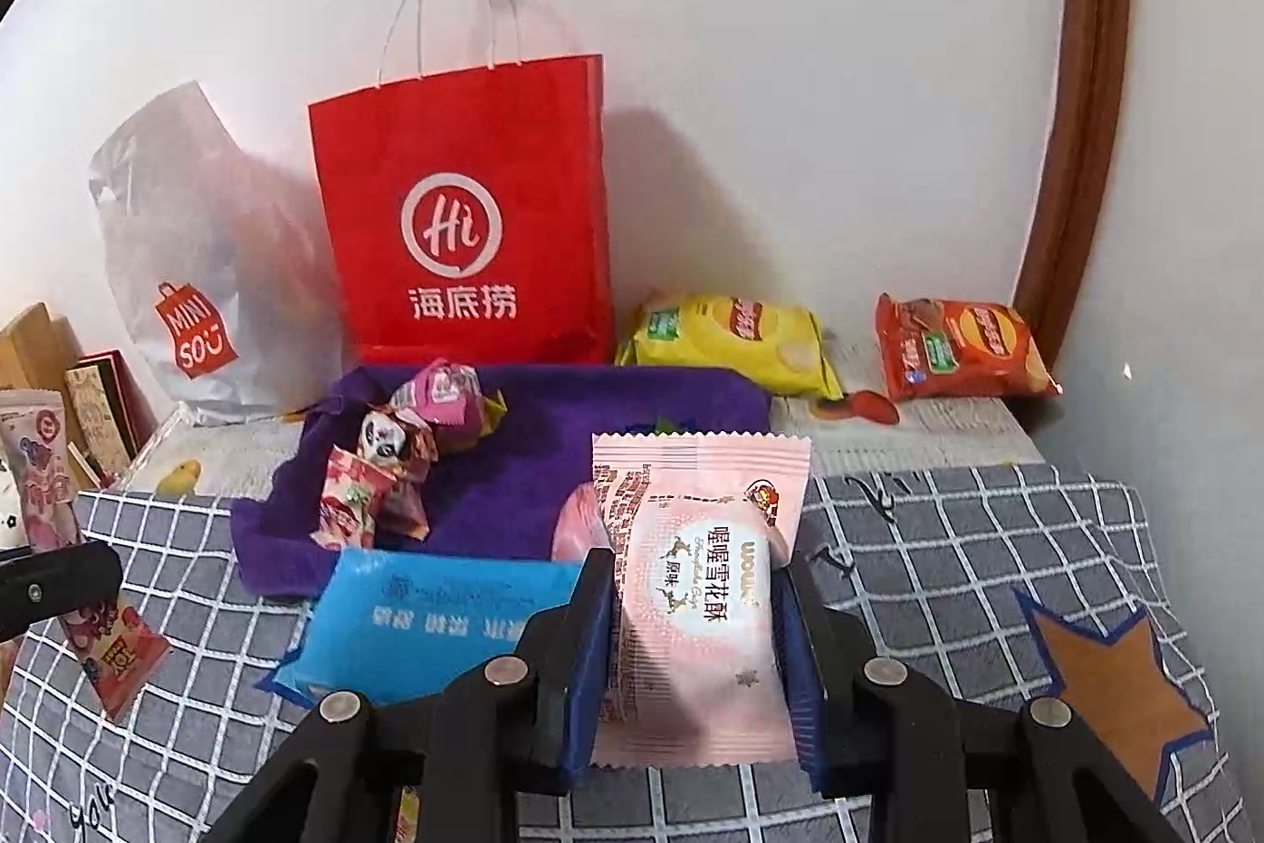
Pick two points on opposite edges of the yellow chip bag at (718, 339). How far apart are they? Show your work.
Physical size ≈ 16.4 cm
Endpoints: (635, 327), (824, 356)
Size in the image = √((824 - 635)² + (356 - 327)²) = 191 px
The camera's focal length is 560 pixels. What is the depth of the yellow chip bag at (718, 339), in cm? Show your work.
Distance from the camera = focal length × physical size / size in the image = 560 × 16.4 / 191 = 48.1 cm
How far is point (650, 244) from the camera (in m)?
0.511
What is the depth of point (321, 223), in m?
0.435
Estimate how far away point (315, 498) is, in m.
0.326
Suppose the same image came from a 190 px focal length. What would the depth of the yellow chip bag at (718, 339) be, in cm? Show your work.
Distance from the camera = focal length × physical size / size in the image = 190 × 16.4 / 191 = 16.3 cm
